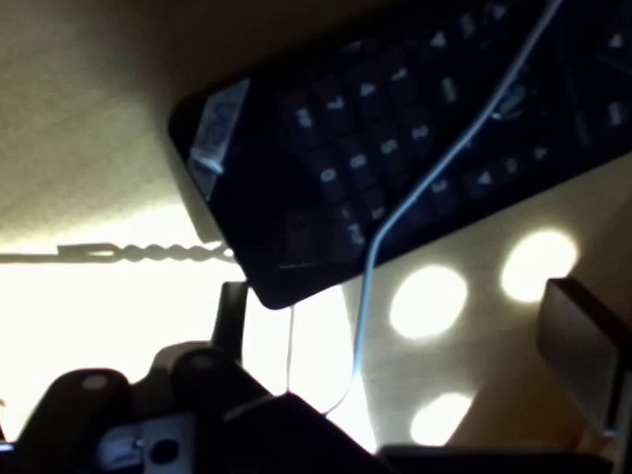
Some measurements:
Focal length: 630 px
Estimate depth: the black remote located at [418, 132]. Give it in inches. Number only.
5.5
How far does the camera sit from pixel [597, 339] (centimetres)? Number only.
13.7
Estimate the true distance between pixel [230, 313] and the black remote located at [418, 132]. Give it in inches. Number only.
2.2
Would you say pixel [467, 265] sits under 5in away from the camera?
No.
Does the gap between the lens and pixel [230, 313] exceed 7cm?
Yes.
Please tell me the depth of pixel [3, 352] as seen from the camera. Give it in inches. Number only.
6.9
